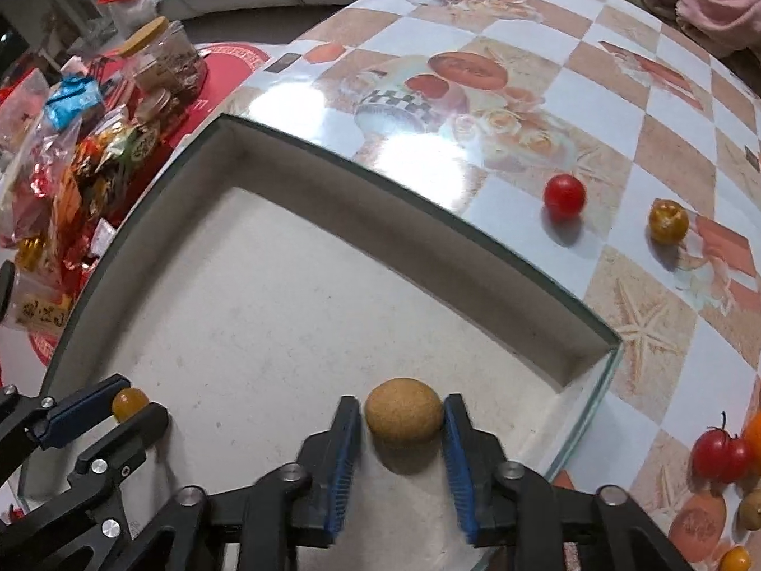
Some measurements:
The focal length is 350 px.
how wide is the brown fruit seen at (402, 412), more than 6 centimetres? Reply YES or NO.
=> NO
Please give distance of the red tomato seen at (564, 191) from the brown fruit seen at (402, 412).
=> about 11.4 centimetres
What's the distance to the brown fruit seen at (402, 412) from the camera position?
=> about 10.5 centimetres
